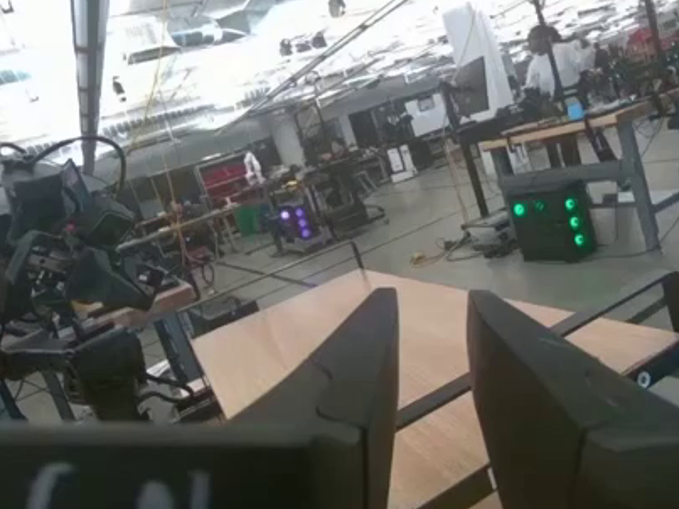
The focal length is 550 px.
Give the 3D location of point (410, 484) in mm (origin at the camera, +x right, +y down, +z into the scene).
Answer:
(29, 94, 223)

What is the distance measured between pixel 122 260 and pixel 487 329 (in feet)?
2.075

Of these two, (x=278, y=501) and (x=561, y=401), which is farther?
(x=561, y=401)

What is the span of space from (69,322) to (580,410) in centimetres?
75.4

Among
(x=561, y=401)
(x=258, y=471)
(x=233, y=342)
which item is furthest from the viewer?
(x=233, y=342)

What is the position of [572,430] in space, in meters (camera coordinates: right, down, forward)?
(0.027, 0.021, 0.062)

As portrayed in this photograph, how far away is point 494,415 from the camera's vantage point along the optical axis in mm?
88

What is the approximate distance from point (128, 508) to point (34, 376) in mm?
818

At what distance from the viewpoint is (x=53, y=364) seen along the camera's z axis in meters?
0.710

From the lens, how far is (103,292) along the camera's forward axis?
0.628 meters

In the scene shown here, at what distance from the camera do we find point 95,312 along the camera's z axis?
28.58 inches

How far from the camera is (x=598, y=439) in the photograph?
0.058 m

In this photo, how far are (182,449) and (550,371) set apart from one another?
54 millimetres

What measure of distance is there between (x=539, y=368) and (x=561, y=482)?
0.015 meters

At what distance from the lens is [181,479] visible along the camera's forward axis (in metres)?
0.034

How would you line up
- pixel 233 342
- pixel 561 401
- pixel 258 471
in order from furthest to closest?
pixel 233 342
pixel 561 401
pixel 258 471

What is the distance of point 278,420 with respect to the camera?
0.059 m

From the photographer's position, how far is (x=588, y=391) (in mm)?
67

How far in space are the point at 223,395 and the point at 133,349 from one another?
381 mm

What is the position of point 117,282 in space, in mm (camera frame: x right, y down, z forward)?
(-251, 31, 632)

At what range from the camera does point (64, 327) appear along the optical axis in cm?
71.9
